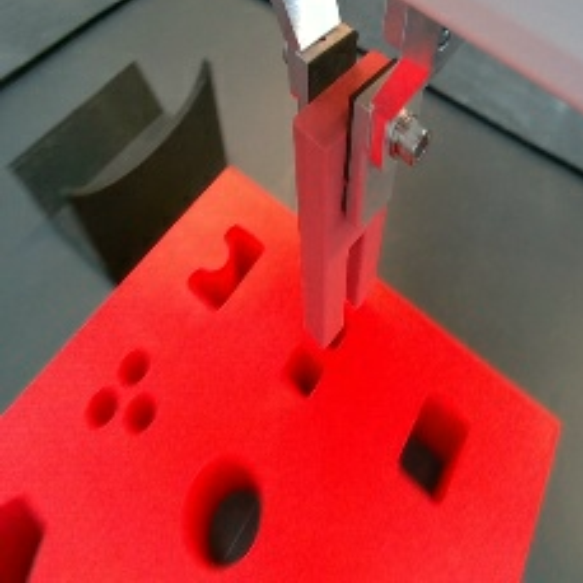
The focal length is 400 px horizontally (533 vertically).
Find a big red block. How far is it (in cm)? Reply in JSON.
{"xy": [197, 395], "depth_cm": 20.1}
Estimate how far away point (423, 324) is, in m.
0.220
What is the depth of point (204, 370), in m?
0.207
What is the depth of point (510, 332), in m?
0.274
